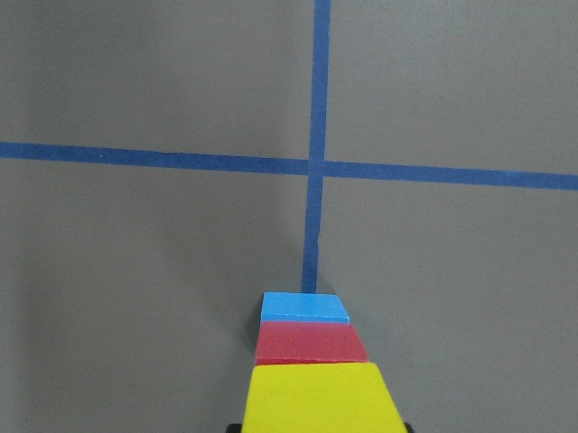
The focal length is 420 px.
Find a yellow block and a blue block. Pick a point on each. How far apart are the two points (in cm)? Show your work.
Yellow block: at (317, 398), depth ≈ 14.9 cm
Blue block: at (303, 308), depth ≈ 24.2 cm
Gap in the image plane ≈ 1.2 cm
Depth gap = 24.2 - 14.9 = 9.3 cm
Straight-line distance = sqrt(gap in the image plane^2 + depth gap^2) = sqrt(1.2^2 + 9.3^2) = 9.4 cm
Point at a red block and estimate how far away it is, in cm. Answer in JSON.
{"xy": [309, 343], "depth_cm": 20.0}
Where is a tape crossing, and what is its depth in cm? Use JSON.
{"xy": [317, 166], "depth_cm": 27.0}
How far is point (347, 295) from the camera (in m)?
0.276
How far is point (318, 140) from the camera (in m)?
0.269
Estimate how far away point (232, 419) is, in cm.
28.1
